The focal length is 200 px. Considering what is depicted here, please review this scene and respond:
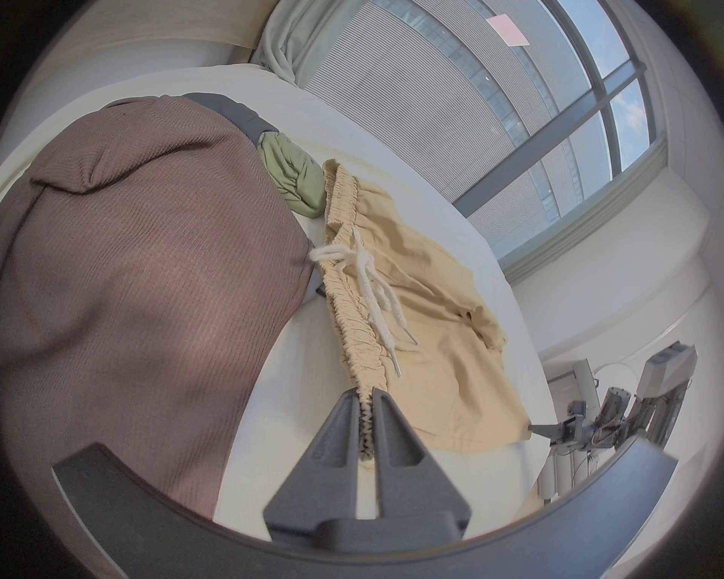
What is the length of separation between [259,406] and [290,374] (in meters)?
0.03

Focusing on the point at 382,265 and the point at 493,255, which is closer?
the point at 382,265

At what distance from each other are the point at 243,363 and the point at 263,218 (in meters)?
0.11

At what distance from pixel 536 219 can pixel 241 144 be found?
2.04 m

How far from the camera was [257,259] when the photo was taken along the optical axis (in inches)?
5.13

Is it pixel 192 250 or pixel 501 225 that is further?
pixel 501 225

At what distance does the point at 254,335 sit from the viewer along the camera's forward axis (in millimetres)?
116

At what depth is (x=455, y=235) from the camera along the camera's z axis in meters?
0.67

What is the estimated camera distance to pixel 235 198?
12.7 cm

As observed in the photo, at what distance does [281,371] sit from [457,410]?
20.8 cm

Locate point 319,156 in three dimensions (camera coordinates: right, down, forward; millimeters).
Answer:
(-78, -246, 313)

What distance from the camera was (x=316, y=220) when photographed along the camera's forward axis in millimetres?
230

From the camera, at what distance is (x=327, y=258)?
0.453 ft

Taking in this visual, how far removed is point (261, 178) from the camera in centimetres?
15.3

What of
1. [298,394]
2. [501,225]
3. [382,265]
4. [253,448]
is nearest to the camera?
[253,448]

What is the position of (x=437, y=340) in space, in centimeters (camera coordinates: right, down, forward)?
(9.7, 6.4, 23.7)

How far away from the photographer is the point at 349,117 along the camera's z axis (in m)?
0.87

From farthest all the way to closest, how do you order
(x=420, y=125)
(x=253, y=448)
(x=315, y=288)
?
(x=420, y=125) → (x=315, y=288) → (x=253, y=448)

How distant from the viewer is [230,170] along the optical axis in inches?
5.13

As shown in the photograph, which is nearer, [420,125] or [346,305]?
[346,305]

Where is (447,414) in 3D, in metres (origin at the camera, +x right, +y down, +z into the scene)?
(0.097, 0.141, 0.189)

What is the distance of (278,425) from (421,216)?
525 mm

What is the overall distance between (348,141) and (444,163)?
38.24 inches
